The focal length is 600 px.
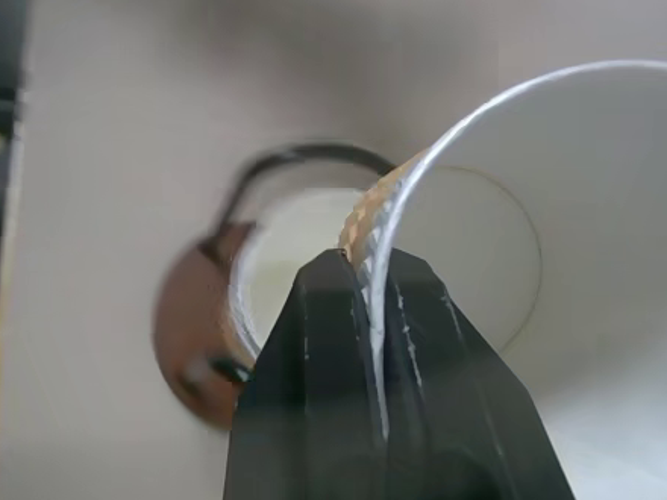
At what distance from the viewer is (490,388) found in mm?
65

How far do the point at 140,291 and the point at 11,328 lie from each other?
0.06 meters

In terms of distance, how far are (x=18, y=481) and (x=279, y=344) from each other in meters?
0.25

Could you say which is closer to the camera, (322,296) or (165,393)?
(322,296)

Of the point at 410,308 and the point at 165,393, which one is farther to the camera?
the point at 165,393

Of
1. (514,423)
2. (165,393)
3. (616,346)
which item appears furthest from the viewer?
(165,393)

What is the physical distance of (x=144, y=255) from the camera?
0.29 meters

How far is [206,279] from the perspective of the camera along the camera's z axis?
294 millimetres

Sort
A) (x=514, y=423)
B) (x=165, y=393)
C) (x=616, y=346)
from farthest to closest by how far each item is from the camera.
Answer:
1. (x=165, y=393)
2. (x=616, y=346)
3. (x=514, y=423)

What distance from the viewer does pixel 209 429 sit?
0.924 feet

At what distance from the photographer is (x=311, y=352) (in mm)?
66

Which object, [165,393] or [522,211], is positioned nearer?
[522,211]

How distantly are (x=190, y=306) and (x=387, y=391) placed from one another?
233 millimetres

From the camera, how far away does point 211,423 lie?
10.96 inches

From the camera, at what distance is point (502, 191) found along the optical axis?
14.3 centimetres

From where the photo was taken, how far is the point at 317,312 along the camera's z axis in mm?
71

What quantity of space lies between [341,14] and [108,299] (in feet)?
0.71

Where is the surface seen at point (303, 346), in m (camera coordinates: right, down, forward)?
(-0.003, 0.011, 0.067)

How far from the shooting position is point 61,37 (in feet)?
1.01

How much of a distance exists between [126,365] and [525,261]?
19.9cm

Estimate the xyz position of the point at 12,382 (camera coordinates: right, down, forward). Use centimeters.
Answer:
(-14.4, 6.0, 26.4)

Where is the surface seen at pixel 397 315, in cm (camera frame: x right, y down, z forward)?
(0.7, 0.8, 7.1)

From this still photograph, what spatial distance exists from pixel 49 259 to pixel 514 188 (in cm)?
22.7
